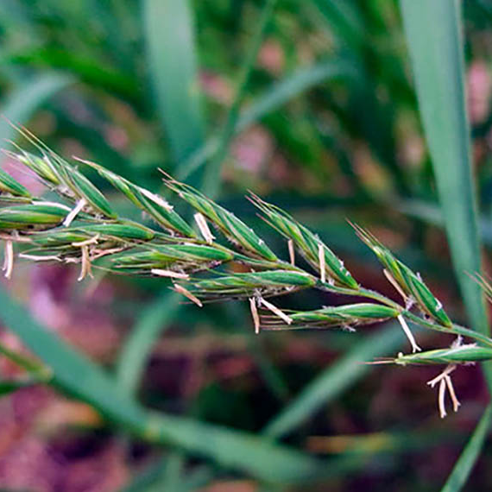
Question: Estimate the distance that separates point (420, 34) and the green spikelet near (332, 316).
Answer: ~5.3 cm

Question: I need to know if the green spikelet near (332, 316) is closer than 4.4 cm to the camera.
Answer: Nope.

Question: What is the distance between the camera and point (444, 136)?
Answer: Point (444, 136) sits about 14.3 cm away.

Question: Estimate the camera's range to the spikelet near (405, 279).
Answer: Its depth is about 11.1 cm.

Question: Depth reading at point (82, 208)?
Answer: Roughly 10.9 cm.

